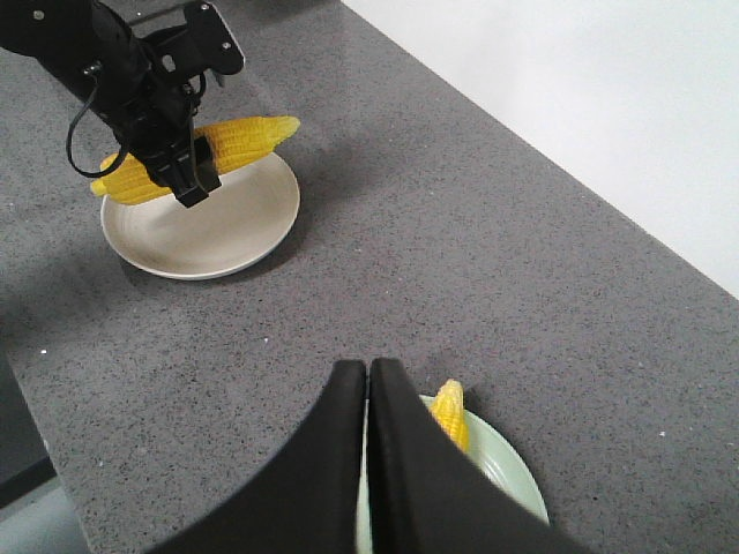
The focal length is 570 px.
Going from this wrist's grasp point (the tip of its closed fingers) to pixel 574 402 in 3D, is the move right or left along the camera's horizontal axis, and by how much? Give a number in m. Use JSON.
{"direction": "right", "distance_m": 0.174}

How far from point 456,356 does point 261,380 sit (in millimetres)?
175

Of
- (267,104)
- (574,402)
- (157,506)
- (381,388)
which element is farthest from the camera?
(267,104)

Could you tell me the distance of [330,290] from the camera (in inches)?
21.93

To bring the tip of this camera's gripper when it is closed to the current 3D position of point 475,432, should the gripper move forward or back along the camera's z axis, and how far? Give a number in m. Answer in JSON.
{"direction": "forward", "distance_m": 0.332}

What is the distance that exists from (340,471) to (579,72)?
0.613m

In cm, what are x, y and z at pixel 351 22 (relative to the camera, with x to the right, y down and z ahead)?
(-3.2, -34.8, 86.3)

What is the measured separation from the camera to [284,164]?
2.047ft

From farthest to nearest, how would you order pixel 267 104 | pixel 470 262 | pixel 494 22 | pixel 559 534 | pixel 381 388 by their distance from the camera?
pixel 267 104
pixel 494 22
pixel 470 262
pixel 381 388
pixel 559 534

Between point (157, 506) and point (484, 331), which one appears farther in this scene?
point (484, 331)

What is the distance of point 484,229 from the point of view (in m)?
0.622

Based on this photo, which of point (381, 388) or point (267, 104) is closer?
point (381, 388)

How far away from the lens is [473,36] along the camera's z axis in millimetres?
704

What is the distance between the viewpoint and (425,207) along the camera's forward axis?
63.7 centimetres

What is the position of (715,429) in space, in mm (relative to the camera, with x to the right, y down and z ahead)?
(291, 150, 492)

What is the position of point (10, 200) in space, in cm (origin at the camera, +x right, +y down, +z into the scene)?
(-37.8, -5.6, 60.1)

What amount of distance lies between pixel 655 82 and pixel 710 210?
0.437 ft

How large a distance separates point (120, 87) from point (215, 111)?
32.2 centimetres

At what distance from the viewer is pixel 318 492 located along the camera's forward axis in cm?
7.0

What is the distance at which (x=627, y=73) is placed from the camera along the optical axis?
1.837ft

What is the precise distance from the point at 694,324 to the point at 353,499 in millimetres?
581

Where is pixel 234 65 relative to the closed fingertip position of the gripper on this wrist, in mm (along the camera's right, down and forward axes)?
(-102, -171, 307)

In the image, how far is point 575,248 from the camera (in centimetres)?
61.2

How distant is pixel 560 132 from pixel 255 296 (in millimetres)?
389

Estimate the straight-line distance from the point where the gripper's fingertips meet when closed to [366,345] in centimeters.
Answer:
40.5

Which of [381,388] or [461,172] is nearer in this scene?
[381,388]

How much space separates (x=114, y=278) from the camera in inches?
21.57
